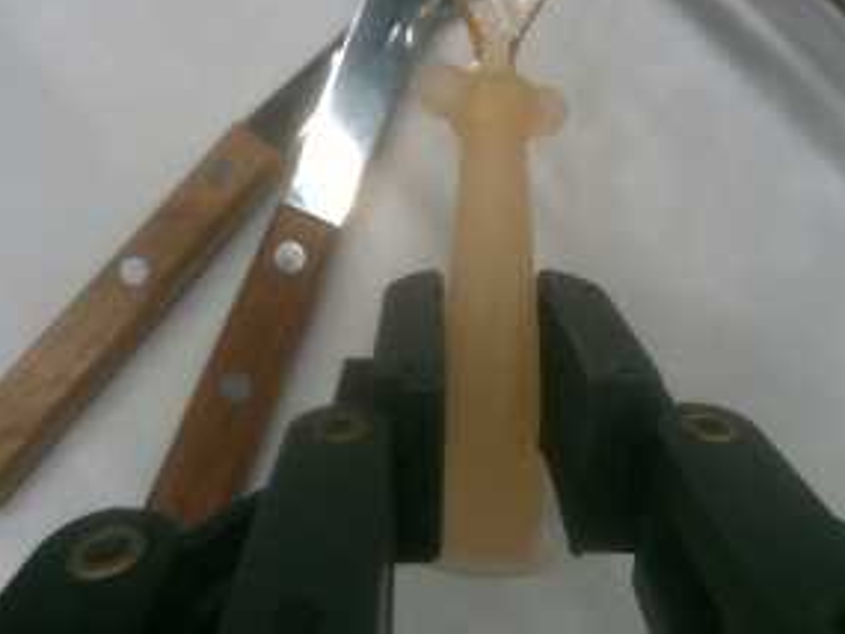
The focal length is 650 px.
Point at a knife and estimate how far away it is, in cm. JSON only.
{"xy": [19, 419], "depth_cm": 12.9}
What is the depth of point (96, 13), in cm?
15.8
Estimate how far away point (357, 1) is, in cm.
15.1
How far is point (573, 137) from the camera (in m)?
0.139
